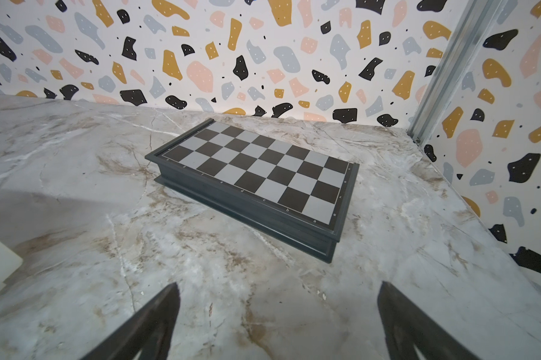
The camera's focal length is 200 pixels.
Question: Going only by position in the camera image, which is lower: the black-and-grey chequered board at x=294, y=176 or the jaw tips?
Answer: In the camera image, the jaw tips appear lower than the black-and-grey chequered board at x=294, y=176.

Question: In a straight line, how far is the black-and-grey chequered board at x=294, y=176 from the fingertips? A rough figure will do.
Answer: The gap is 6 inches.

